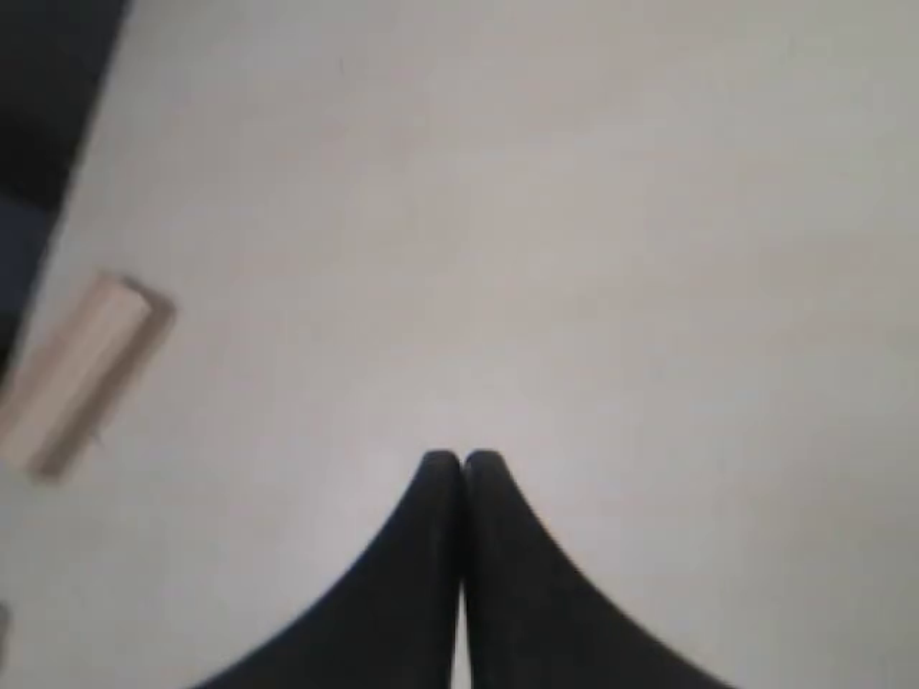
Prompt: To grab the wooden block near (65, 391), do I steer left or right?
Response: left

Prompt: Distance from the jaw tips to the wooden block near (65, 391) along the approach axis?
Response: roughly 23.5 cm

